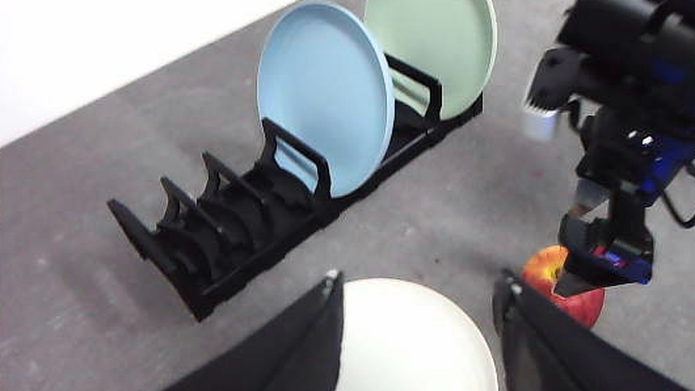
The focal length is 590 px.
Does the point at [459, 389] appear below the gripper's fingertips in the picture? yes
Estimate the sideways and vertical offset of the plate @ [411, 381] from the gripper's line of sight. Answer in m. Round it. 0.01 m to the left, 0.26 m down
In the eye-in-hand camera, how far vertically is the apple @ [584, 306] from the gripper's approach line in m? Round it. 0.20 m down
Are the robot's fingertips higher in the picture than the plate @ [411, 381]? yes
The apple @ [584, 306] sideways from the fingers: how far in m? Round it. 0.13 m to the right
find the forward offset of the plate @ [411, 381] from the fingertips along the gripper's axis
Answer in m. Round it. 0.29 m
